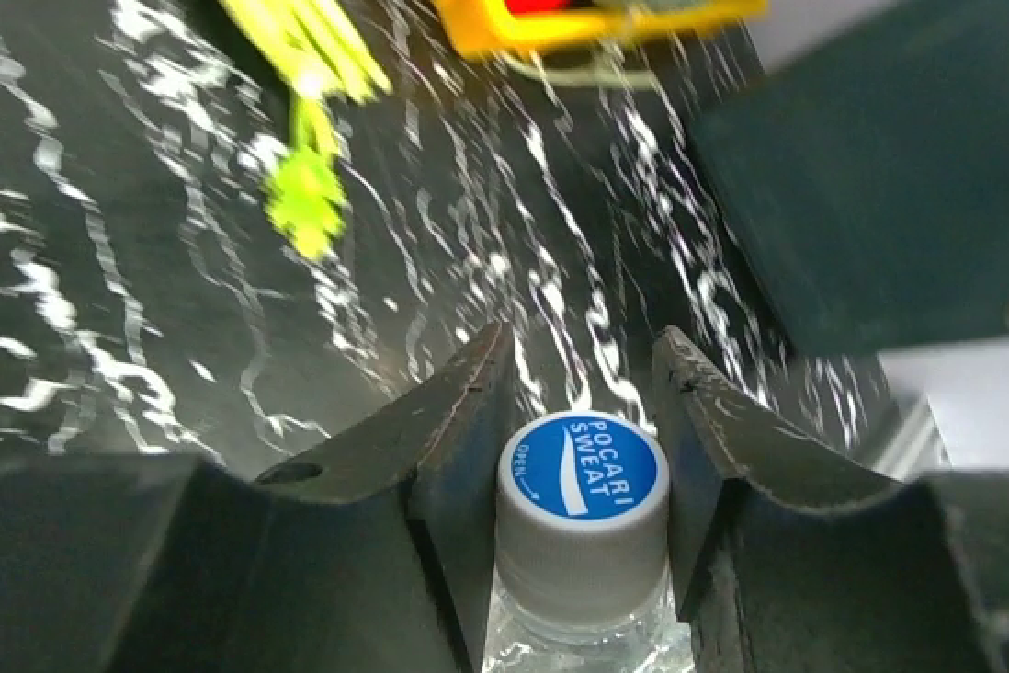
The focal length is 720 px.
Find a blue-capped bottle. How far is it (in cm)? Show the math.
Position in the image: (581, 611)
Opposite edges: (497, 547), (666, 547)
Apparent size = 666 − 497 = 169 px
Actual size ≈ 2.7 cm
Depth = focal length × actual size ÷ apparent size = 720 × 2.7 ÷ 169 = 11.5 cm
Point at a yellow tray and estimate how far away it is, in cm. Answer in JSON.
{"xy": [484, 30], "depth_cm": 45.4}
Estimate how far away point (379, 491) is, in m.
0.062
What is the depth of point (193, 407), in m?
0.315
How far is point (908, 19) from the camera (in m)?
0.487
